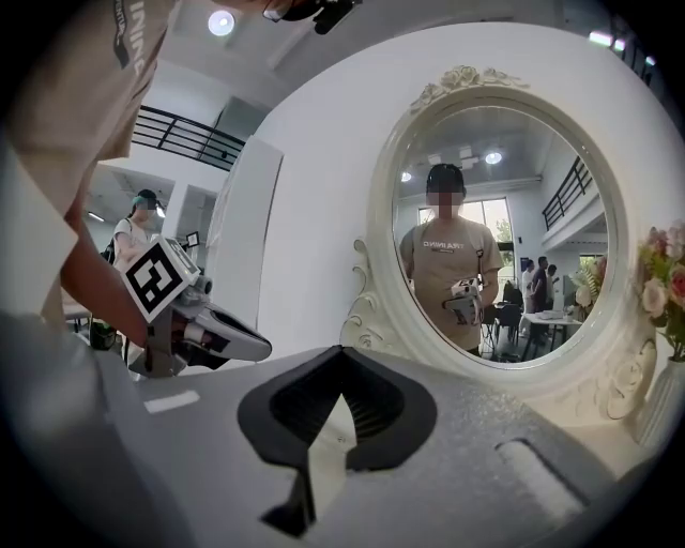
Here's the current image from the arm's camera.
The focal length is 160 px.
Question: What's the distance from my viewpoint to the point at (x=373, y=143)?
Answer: About 39.6 centimetres.

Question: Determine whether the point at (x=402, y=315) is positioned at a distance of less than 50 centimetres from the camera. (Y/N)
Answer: Y.

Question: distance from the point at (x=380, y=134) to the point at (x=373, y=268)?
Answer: About 39.7 centimetres.

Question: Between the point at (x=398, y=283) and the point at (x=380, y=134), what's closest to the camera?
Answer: The point at (x=398, y=283).

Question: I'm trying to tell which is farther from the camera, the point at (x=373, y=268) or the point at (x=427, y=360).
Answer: The point at (x=373, y=268).

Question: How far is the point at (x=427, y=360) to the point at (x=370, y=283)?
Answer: About 17.9 centimetres.

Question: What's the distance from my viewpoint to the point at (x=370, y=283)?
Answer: About 33.1 centimetres.

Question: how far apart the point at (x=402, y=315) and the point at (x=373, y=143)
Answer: About 46.4 centimetres.

